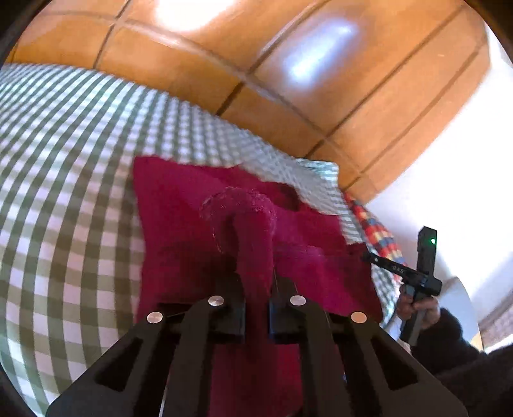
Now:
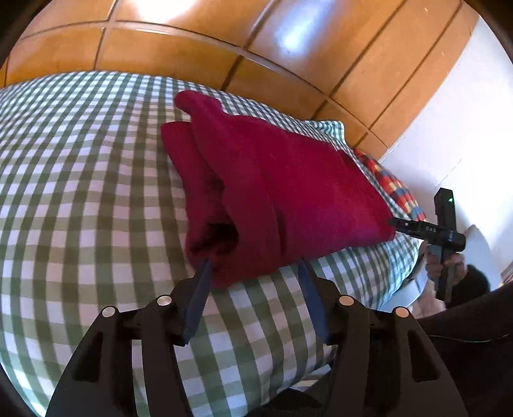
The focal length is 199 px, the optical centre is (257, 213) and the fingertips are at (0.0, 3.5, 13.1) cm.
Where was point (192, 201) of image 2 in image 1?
[148, 260]
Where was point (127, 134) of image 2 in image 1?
[99, 160]
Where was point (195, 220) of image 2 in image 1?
[148, 285]
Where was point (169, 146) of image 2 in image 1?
[136, 186]
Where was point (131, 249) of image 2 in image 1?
[81, 307]
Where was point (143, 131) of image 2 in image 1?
[116, 159]
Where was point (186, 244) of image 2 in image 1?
[137, 310]
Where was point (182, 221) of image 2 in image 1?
[136, 282]
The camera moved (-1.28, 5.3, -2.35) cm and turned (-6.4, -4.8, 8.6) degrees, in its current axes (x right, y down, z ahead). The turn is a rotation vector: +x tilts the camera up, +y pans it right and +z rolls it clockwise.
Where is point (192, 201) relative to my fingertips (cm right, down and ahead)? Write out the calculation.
Match in image 1: (148, 260)
Lens distortion: too large to triangulate
Estimated depth: about 19.2 cm
Right of the camera: about -6.5 cm
Down from the camera: about -1.2 cm
Offset = (right, down, depth) - fingertips = (-6.5, -1.2, 19.2) - (0.0, 3.5, 13.1) = (-6.5, -4.7, 6.1) cm
Between the fingers? no
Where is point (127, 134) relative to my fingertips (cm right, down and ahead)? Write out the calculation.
Match in image 1: (99, 160)
Lens distortion: too large to triangulate
Estimated depth: about 22.4 cm
Right of the camera: about -18.6 cm
Down from the camera: about -11.3 cm
Offset = (right, down, depth) - fingertips = (-18.6, -11.3, 22.4) - (0.0, 3.5, 13.1) = (-18.6, -14.8, 9.3) cm
Between the fingers? no
